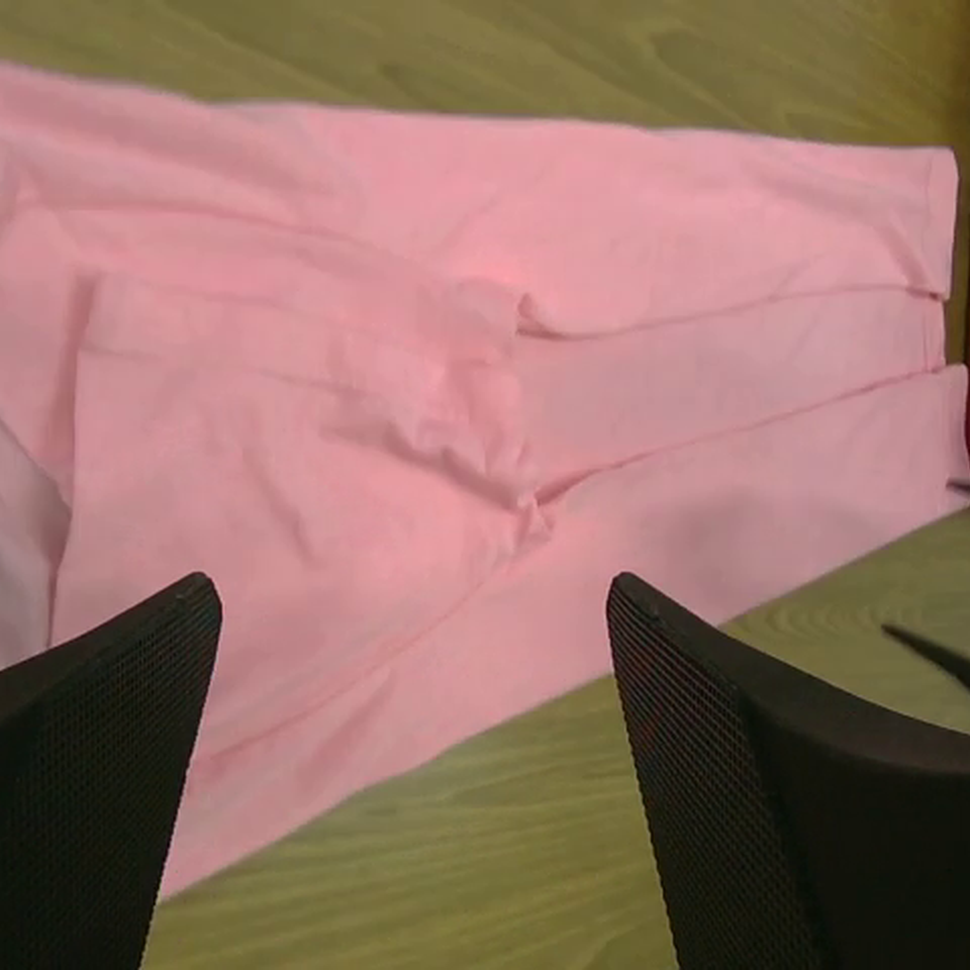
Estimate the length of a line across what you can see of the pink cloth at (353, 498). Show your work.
Physical size ≈ 26.2 cm
Edges: (323, 810), (392, 116)
Apparent size = √((392 − 323)² + (810 − 116)²) = 697 px
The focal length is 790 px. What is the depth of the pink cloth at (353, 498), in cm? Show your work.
Depth = focal length × physical size / apparent size = 790 × 26.2 / 697 = 29.7 cm
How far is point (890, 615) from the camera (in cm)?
51.4
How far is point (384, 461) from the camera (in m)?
0.30
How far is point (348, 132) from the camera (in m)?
0.29
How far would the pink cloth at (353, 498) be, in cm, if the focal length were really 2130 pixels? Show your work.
Depth = focal length × physical size / apparent size = 2130 × 26.2 / 697 = 80.1 cm
